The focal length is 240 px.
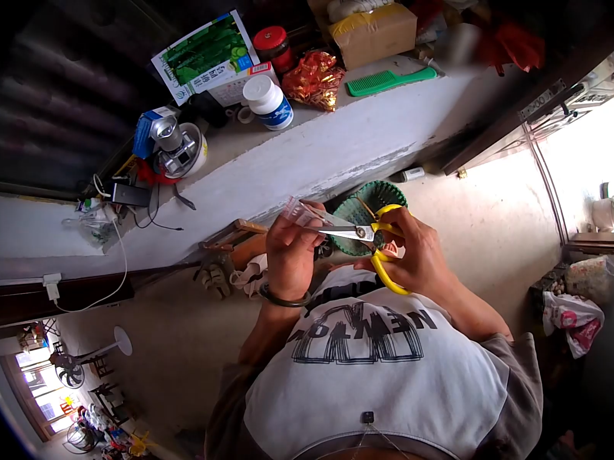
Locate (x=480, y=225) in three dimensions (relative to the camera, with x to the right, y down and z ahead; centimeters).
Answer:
(118.6, -2.7, 130.2)

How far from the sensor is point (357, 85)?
0.421m

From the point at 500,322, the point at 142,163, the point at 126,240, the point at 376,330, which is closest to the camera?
the point at 376,330

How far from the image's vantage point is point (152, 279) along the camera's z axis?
1.831 m

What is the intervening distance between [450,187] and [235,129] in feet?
4.635

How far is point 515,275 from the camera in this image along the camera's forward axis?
1263 mm

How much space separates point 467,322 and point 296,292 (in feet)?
0.867

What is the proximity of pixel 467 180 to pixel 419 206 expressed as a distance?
1.375 feet

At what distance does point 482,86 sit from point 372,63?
39.0 cm

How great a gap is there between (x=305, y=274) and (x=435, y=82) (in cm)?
50.7

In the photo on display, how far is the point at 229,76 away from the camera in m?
0.372

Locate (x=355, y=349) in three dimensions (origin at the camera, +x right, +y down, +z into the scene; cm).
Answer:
(4.8, 12.3, 21.5)

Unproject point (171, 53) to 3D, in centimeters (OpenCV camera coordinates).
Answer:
(-27.0, -33.8, 30.3)

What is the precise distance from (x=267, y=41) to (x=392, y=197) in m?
1.147

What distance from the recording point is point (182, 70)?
0.339 meters

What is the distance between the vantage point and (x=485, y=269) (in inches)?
50.17

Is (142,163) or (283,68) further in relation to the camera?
(142,163)

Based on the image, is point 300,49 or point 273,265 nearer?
point 273,265

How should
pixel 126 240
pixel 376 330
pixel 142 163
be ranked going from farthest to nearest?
pixel 126 240
pixel 142 163
pixel 376 330

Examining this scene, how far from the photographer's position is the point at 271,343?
0.341 meters

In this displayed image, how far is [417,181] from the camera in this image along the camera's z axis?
1.355 metres

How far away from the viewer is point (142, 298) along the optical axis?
1853mm

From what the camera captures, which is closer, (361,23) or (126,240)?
(361,23)
